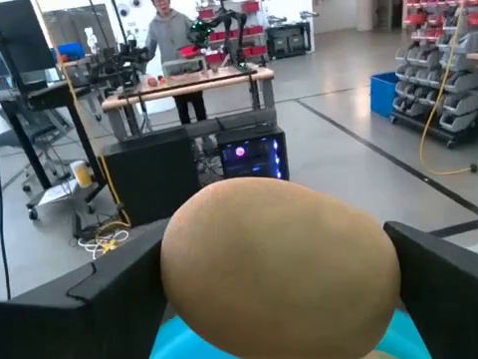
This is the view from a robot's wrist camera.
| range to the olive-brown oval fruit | 8 cm |
